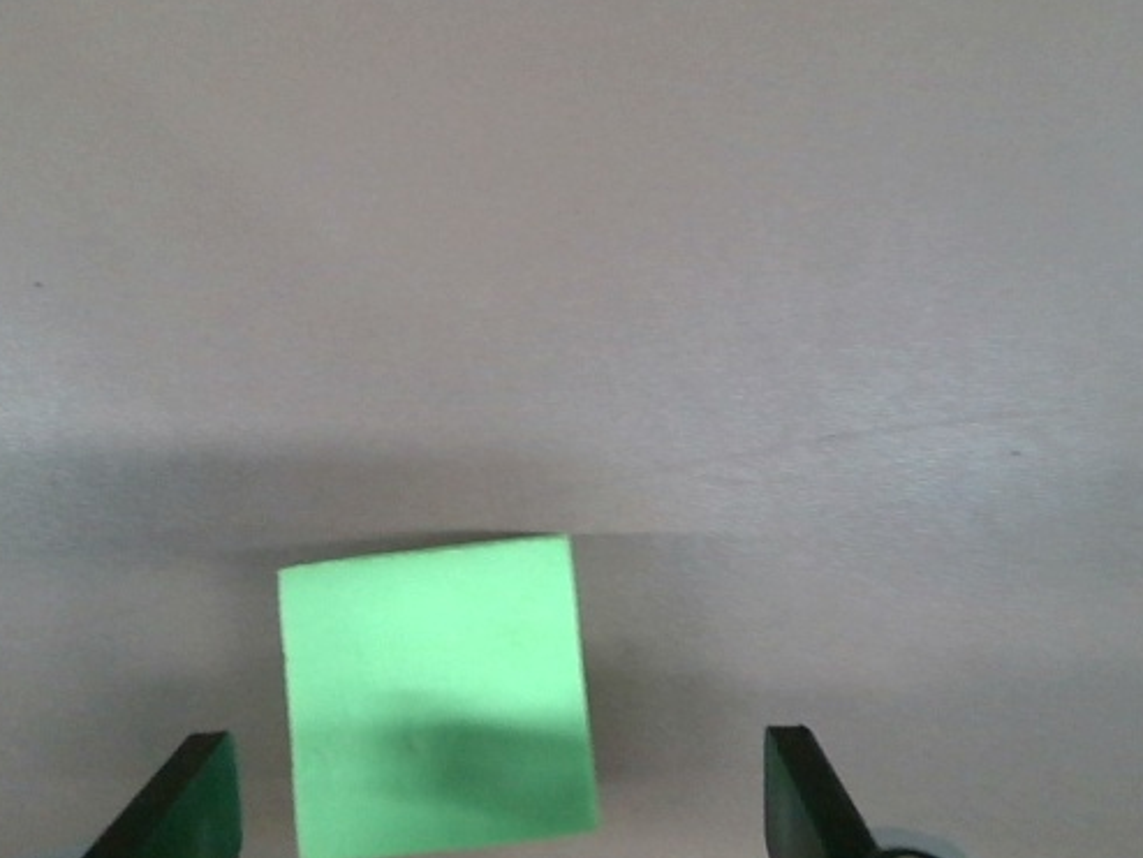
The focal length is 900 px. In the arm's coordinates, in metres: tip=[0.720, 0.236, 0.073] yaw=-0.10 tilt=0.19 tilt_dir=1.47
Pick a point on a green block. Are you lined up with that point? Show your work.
Green block: at (436, 697)
Spot straight below the gripper: (509, 714)
Gap right in the image: about -0.015 m
Gap up in the image: about 0.003 m
Image right, in the arm's axes = (cos(yaw), sin(yaw)) = (cos(-0.10), sin(-0.10)) = (0.995, -0.100)
Image up, in the arm's axes = (-sin(yaw), cos(yaw)) = (0.100, 0.995)
Move = gap right * image right + gap up * image up = -0.015 * (0.995, -0.100) + 0.003 * (0.100, 0.995) = (-0.015, 0.004) m
New position = tip + move = (0.720, 0.236) + (-0.015, 0.004) = (0.705, 0.240) m
Distance to move = sqrt((-0.015)^2 + 0.004^2) = 0.016 m
Lined up (within 0.02 m)? 0.016 < 0.02, so yes
